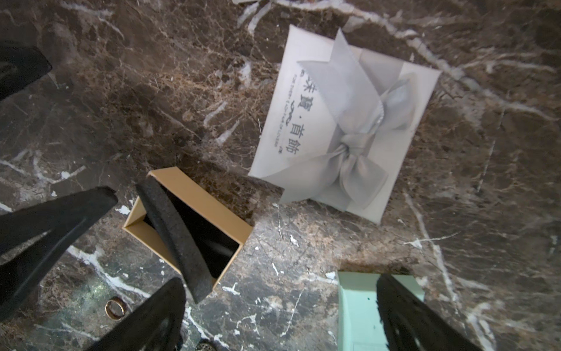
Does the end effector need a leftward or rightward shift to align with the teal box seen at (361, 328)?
right

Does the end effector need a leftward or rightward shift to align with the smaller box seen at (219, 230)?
left

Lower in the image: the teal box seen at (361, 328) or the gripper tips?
the teal box seen at (361, 328)

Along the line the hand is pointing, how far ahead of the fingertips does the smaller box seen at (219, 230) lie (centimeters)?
4.1

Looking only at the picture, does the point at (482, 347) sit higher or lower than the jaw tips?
lower

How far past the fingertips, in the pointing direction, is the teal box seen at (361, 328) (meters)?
0.012

